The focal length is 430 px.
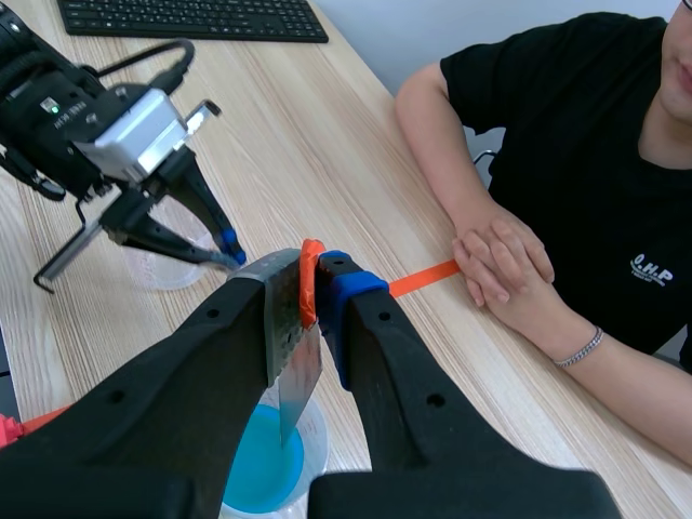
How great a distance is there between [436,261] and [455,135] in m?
0.199

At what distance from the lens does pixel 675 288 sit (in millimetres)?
519

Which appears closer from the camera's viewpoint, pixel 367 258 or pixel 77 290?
pixel 77 290

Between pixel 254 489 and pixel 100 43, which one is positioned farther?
pixel 100 43

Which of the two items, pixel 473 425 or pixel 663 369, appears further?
pixel 663 369

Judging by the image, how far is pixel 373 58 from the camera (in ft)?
2.949

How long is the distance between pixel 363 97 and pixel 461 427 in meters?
0.711

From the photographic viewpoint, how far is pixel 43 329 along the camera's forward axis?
14.19 inches

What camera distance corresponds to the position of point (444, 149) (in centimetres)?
60.7

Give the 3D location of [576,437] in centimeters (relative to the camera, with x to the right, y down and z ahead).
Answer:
(24.9, 19.9, 46.3)

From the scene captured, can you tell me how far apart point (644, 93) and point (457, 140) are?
22.8cm

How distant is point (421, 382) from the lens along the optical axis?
70 mm

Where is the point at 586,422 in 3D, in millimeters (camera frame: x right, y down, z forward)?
(268, 189, 478)

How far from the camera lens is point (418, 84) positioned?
2.146 feet

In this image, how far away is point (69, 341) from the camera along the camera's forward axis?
36.2cm

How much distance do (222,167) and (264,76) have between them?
216 mm

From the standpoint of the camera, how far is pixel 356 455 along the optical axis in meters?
0.382

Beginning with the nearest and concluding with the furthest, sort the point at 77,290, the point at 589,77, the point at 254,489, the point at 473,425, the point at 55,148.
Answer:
the point at 473,425, the point at 55,148, the point at 254,489, the point at 77,290, the point at 589,77

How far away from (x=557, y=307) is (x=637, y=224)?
0.153 metres

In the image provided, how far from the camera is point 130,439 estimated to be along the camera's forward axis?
0.057 m

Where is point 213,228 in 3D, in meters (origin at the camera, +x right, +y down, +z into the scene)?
(-0.097, -0.020, 0.297)

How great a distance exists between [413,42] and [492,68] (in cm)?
32.1

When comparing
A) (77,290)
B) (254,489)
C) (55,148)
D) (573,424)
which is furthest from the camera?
(573,424)
